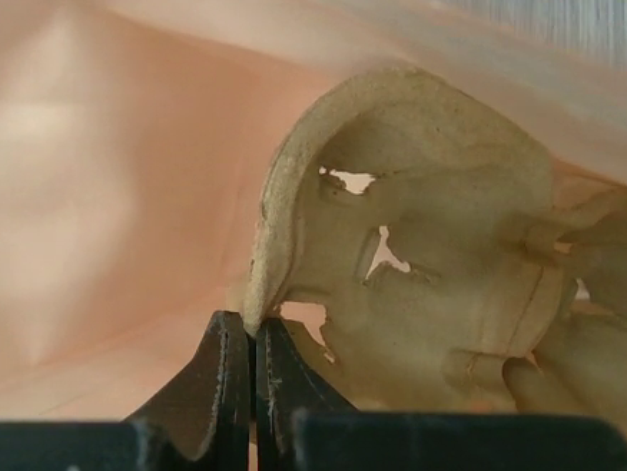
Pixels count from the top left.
So how far away from us is the surface at x=305, y=285 in this picture? Report lengths in cm. The camera is 15.0 cm from the surface at x=305, y=285.
So how far away from us is the surface at x=430, y=17 in this picture? Report lengths in cm. The camera is 32.4 cm from the surface at x=430, y=17.
So how far away from us is the surface at x=414, y=400 in this picture? Report lengths in cm. The camera is 16.2 cm from the surface at x=414, y=400.
So how far away from us is the surface at x=279, y=397 in this picture? Report lengths in cm. The camera is 8.8 cm from the surface at x=279, y=397.
So how far away from us is the surface at x=455, y=305 in this picture? Report lengths in cm. The camera is 16.6 cm from the surface at x=455, y=305.
So how far away from us is the surface at x=448, y=444 in this picture? Report lengths in cm. The camera is 3.4 cm from the surface at x=448, y=444.
please estimate depth for the surface at x=341, y=109
Report lengths in cm. Its depth is about 12.9 cm.
